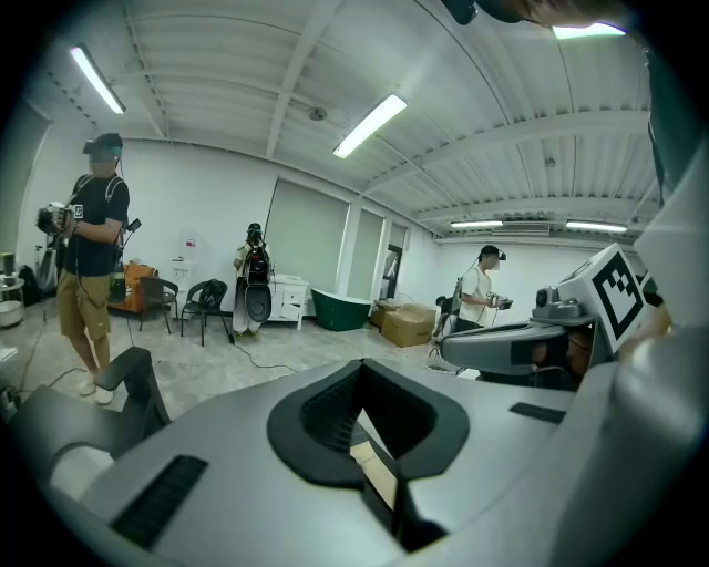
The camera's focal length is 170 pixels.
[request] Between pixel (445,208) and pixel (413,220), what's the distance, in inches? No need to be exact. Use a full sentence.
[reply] From pixel (445,208) to pixel (413,220) it is 36 inches.
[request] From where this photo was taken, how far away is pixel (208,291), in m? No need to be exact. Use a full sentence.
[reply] Seen from the camera, pixel (208,291) lies at a depth of 1.66 metres.
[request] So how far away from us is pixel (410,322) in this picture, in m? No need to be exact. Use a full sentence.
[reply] From where the picture was taken, pixel (410,322) is about 2.56 metres away.
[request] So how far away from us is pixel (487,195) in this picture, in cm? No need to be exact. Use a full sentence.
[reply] Pixel (487,195) lies at roughly 237 centimetres from the camera.
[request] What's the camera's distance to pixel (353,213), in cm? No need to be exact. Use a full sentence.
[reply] Looking through the camera, pixel (353,213) is about 342 centimetres away.
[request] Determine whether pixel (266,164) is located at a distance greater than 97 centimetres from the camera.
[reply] Yes.
